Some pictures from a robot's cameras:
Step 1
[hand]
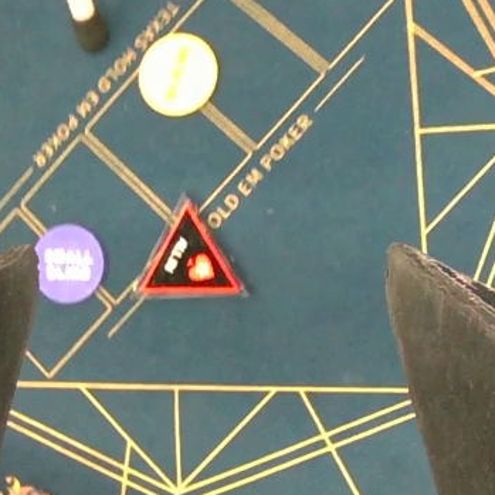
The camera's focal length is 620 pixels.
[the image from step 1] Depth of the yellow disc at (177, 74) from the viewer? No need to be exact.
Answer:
15 in.
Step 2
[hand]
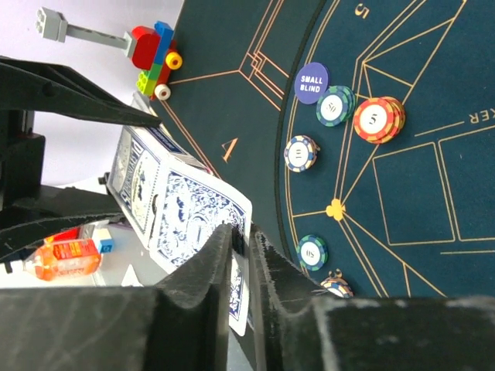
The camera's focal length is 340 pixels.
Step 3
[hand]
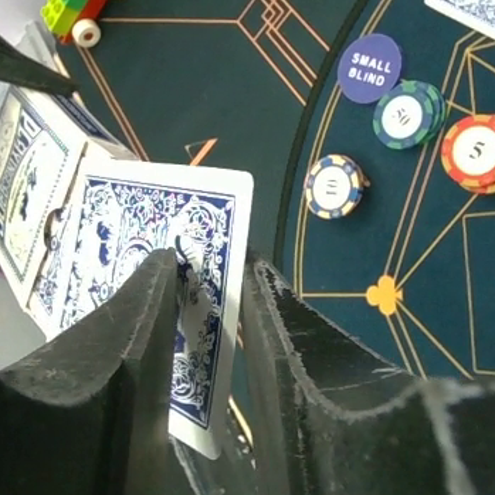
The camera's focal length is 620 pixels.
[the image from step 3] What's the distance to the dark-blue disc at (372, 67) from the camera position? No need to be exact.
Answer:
16 in.
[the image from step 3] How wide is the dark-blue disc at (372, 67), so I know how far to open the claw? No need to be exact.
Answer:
2 in.
